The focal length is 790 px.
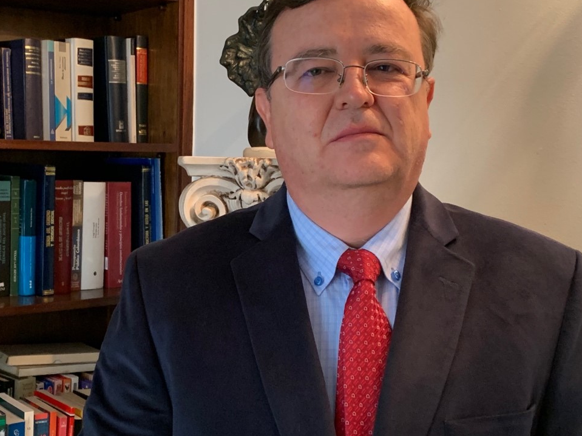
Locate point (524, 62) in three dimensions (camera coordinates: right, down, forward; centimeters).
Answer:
(48, -32, 168)

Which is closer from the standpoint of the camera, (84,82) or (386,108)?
(386,108)

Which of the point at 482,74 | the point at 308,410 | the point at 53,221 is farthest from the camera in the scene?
the point at 53,221

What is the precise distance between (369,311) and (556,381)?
0.92ft

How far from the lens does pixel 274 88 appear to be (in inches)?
49.0

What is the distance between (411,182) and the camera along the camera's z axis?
3.93 ft

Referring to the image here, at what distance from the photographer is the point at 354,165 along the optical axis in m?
1.13

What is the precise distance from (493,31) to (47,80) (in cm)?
120

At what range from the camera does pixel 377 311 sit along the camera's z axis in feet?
3.76

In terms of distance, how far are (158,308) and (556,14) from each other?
1.02 m

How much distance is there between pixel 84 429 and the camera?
1.19m

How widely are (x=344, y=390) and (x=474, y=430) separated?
180mm

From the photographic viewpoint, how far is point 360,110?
115cm

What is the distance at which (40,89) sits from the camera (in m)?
2.18

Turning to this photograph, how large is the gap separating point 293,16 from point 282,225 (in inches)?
12.9

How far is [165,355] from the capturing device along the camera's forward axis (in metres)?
1.15

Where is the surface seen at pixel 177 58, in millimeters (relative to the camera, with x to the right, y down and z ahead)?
(-339, -477, 2360)

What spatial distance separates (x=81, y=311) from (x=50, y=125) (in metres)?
0.67

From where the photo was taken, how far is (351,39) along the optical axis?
1.18 meters

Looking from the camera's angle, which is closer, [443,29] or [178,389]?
[178,389]

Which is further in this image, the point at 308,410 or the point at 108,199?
the point at 108,199

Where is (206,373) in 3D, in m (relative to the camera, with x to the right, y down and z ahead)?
(-0.12, 0.22, 1.13)

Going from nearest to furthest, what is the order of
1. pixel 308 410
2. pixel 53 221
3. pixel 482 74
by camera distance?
pixel 308 410, pixel 482 74, pixel 53 221
